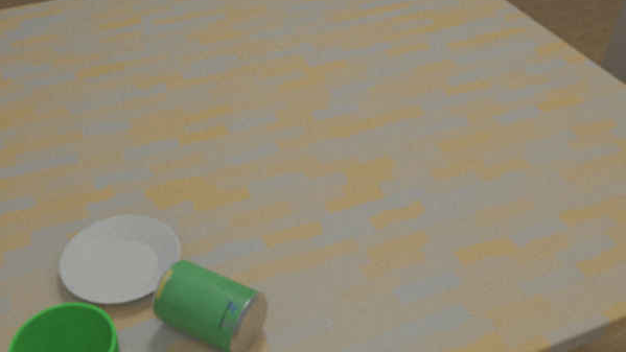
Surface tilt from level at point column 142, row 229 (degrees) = 32
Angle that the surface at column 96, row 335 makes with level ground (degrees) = 85
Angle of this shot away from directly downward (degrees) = 49
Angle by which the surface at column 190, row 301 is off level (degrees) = 37
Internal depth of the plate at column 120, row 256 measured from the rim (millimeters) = 17
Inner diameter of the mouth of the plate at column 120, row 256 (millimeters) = 142
